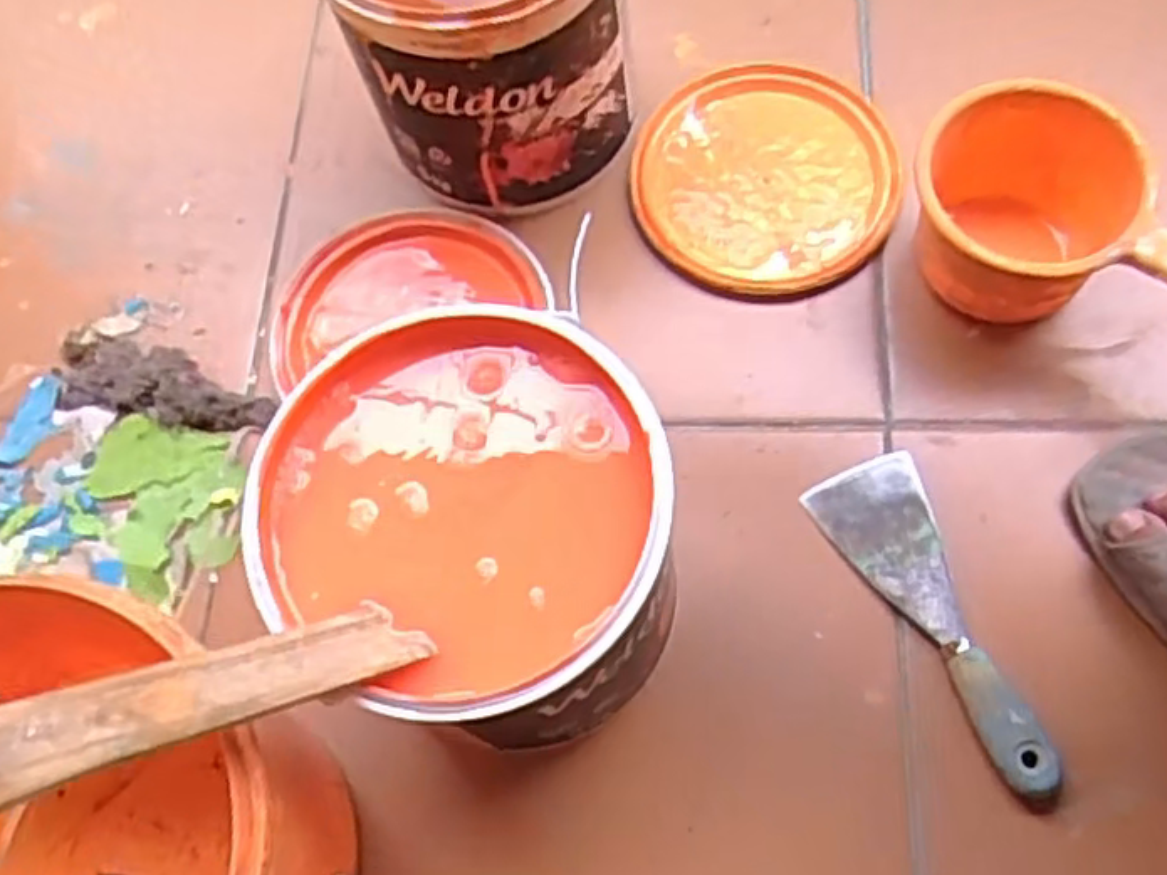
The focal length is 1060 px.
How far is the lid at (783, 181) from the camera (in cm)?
70.2
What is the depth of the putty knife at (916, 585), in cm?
58.7
